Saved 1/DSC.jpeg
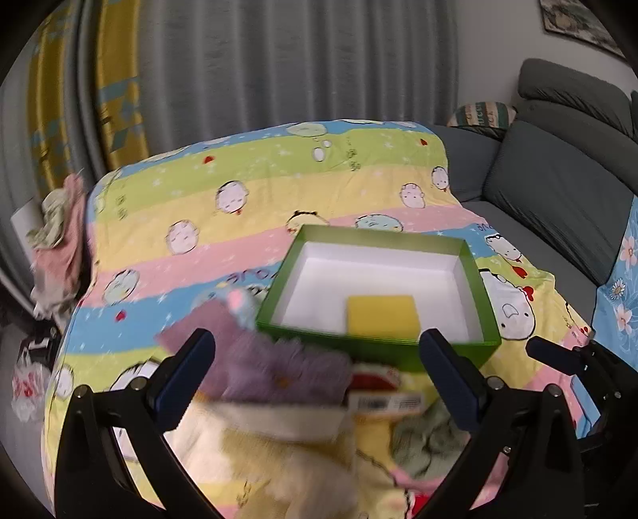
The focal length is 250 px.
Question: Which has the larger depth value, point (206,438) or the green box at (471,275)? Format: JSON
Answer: {"value": "green box at (471,275)"}

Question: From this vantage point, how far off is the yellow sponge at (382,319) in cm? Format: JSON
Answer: {"value_cm": 28.4}

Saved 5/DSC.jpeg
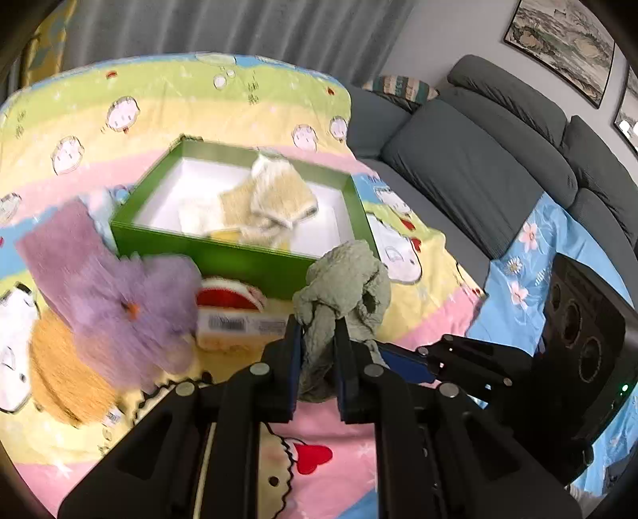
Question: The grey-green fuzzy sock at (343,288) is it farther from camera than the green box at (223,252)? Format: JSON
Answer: {"value": false}

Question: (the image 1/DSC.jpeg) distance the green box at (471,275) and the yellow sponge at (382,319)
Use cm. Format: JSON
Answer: {"value_cm": 14.6}

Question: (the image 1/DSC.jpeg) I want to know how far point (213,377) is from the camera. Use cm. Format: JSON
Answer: {"value_cm": 20.2}

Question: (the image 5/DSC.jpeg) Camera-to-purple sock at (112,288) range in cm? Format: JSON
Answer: {"value_cm": 12.9}

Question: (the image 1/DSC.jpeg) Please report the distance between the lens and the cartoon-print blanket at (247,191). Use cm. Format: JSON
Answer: {"value_cm": 48.7}

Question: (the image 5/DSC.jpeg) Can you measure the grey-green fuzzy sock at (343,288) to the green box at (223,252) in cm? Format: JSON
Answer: {"value_cm": 12.0}

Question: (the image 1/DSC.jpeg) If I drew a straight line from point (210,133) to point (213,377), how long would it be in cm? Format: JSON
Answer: {"value_cm": 82.3}

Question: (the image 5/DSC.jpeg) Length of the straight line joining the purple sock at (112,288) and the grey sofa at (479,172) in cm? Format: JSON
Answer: {"value_cm": 85.1}

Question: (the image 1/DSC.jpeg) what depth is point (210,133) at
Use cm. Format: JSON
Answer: {"value_cm": 72.5}

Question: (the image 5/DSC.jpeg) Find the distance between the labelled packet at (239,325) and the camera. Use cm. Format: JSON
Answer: {"value_cm": 16.4}

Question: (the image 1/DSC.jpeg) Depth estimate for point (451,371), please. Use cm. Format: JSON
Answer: {"value_cm": 7.3}

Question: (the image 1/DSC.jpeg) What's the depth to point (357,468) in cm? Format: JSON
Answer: {"value_cm": 16.8}

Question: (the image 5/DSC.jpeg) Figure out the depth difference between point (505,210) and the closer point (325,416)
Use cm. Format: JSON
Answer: {"value_cm": 37.9}

